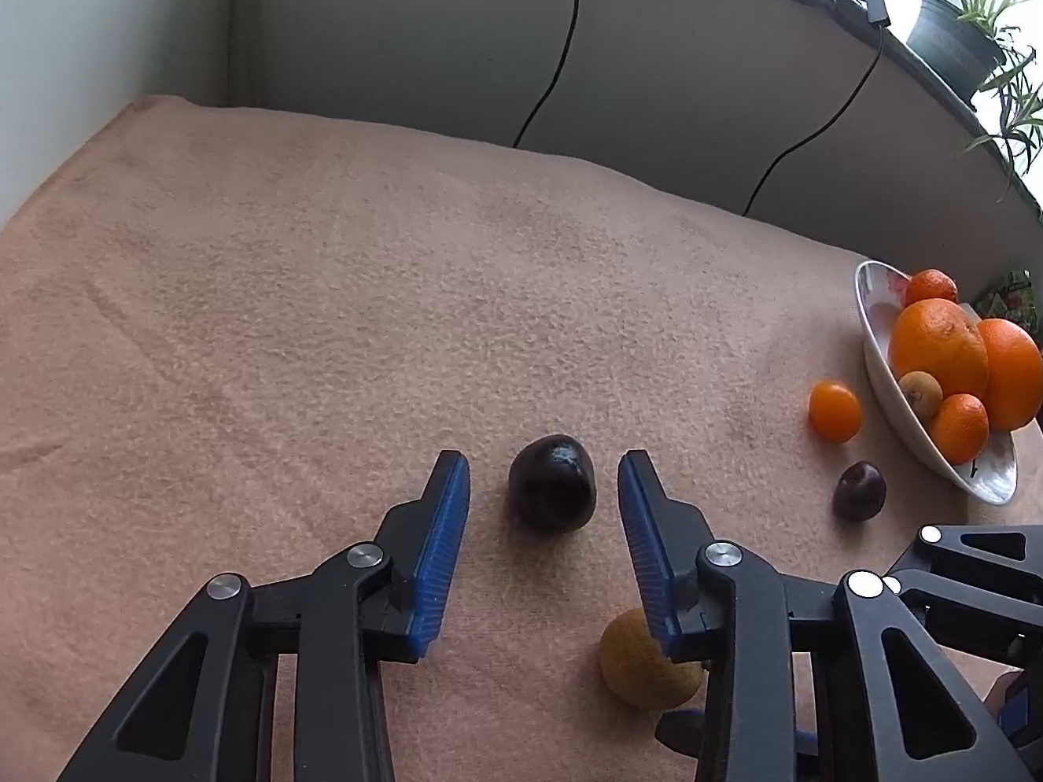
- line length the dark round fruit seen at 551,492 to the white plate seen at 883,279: 281 mm.
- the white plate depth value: 265 mm.
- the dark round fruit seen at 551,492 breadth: 23 mm.
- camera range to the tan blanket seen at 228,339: 129 mm.
